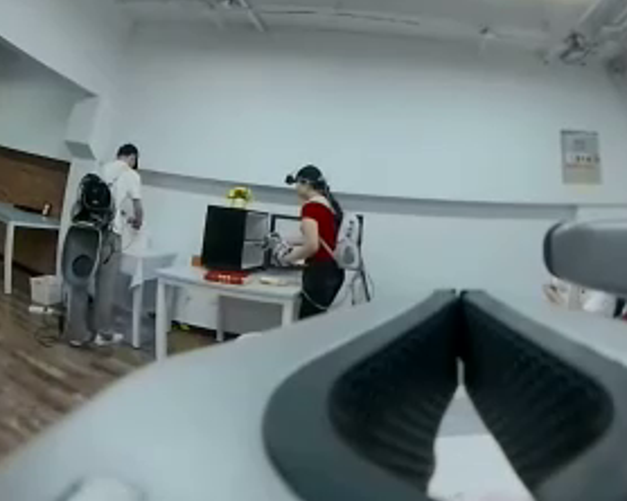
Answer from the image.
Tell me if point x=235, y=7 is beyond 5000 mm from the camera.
No
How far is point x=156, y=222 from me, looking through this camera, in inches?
130.3
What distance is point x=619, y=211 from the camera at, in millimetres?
2275
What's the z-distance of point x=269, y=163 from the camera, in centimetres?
297.7
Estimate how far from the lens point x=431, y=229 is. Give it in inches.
107.9
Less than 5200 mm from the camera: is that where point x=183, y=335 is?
Yes
